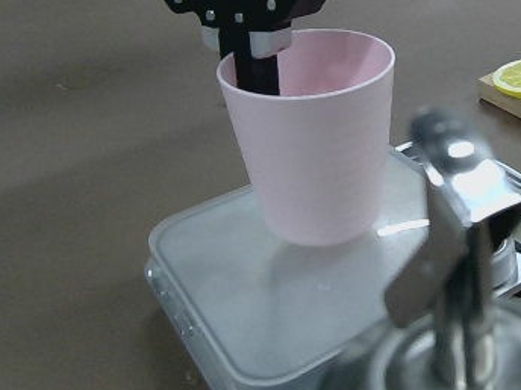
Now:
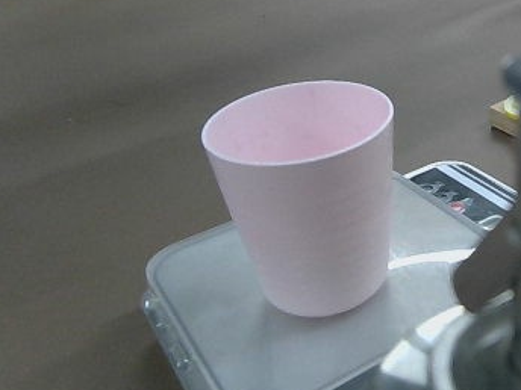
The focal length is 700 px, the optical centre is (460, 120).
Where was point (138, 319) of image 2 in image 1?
[141, 287]
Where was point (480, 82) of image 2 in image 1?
[469, 54]
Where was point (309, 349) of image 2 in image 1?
[310, 318]
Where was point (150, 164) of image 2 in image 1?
[144, 132]
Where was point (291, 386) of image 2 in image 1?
[294, 352]
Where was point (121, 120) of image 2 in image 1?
[112, 87]
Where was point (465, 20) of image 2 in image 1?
out of view
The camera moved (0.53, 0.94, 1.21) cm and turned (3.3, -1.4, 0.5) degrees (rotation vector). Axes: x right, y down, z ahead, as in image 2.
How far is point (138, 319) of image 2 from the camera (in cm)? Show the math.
Same point in image 1: (141, 287)
Lens distortion: small
Corrected for the turn = (141, 287) rotated by (-3.3, 1.4, -0.5) degrees = (158, 331)
Disparity in x = 158 − 138 = 20 px
Pixels from centre = 158 − 460 = -302 px
Depth = (focal length × move right − pixels from centre × move ahead) ÷ disparity = (700 × 0.53 − (-302) × 1.21) ÷ 20 = (371 − (-365.42)) ÷ 20 = 736.42 ÷ 20 = 36.8 cm
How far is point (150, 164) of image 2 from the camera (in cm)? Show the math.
Same point in image 1: (144, 132)
Lens distortion: small
Corrected for the turn = (144, 132) rotated by (-3.3, 1.4, -0.5) degrees = (164, 175)
Disparity in x = 164 − 150 = 14 px
Pixels from centre = 164 − 460 = -296 px
Depth = (focal length × move right − pixels from centre × move ahead) ÷ disparity = (700 × 0.53 − (-296) × 1.21) ÷ 14 = (371 − (-358.16)) ÷ 14 = 729.16 ÷ 14 = 52.1 cm
